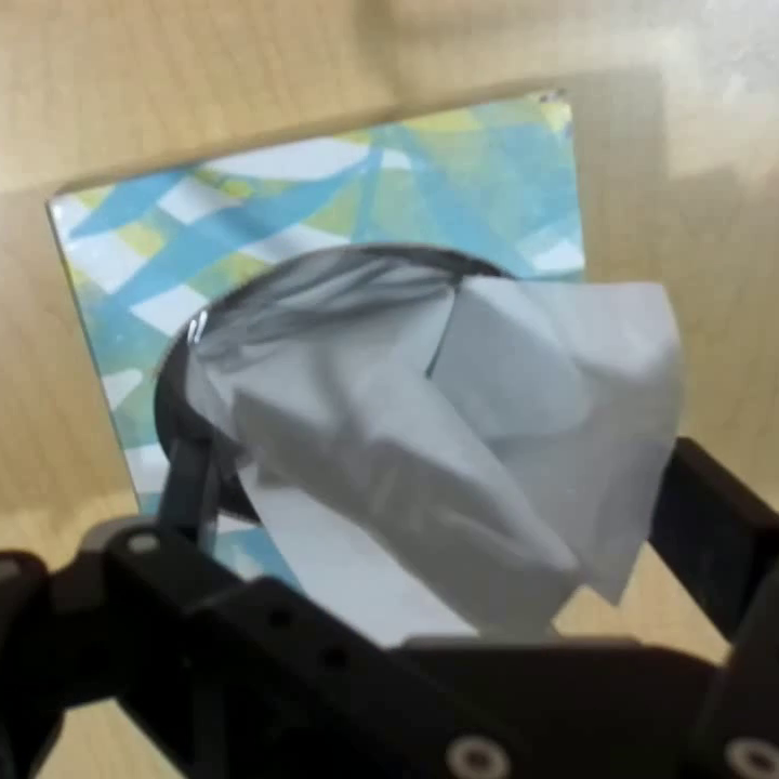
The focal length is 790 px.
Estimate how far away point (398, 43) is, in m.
0.278
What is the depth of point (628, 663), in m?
0.094
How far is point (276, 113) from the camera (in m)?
0.284
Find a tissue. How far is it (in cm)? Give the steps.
Pixel: (390, 422)
Endpoints: (235, 444), (673, 444)
Size in the image = 673 − 235 = 438 px
Actual size ≈ 8.5 cm
Depth = focal length × actual size / size in the image = 790 × 8.5 / 438 = 15.3 cm
